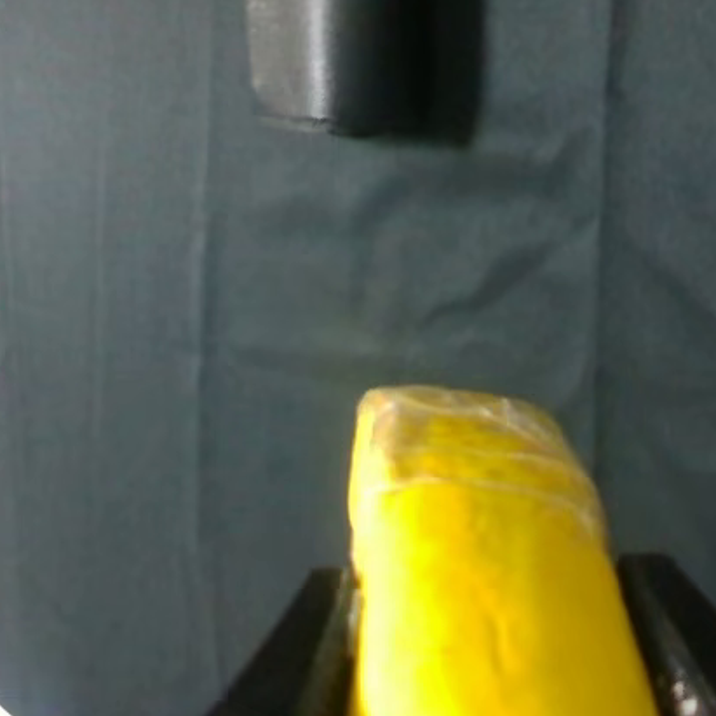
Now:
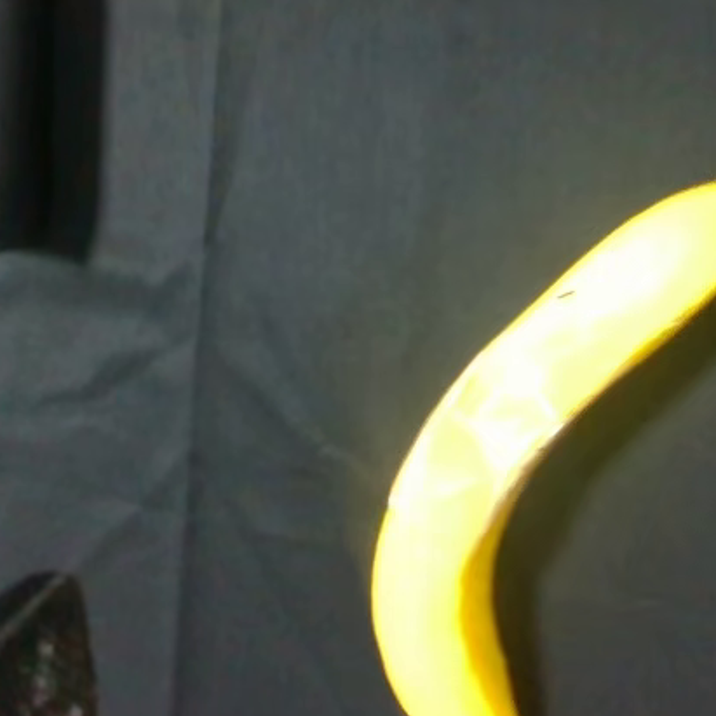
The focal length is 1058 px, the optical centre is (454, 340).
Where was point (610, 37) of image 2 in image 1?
out of view
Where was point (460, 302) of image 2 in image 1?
out of view
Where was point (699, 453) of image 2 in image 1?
out of view
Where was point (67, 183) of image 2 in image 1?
[446, 51]
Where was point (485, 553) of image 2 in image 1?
out of view
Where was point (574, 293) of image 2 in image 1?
out of view
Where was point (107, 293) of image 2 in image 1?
[493, 178]
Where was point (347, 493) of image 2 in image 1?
out of view
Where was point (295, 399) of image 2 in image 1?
out of view
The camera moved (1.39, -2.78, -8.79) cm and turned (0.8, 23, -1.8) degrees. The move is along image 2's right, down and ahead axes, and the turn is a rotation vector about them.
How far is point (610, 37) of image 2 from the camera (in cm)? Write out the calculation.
Same point in image 1: out of view, so can't triangulate
Estimated depth ≈ 31.7 cm
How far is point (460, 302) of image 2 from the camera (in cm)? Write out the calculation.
Same point in image 1: out of view, so can't triangulate
Estimated depth ≈ 33.9 cm
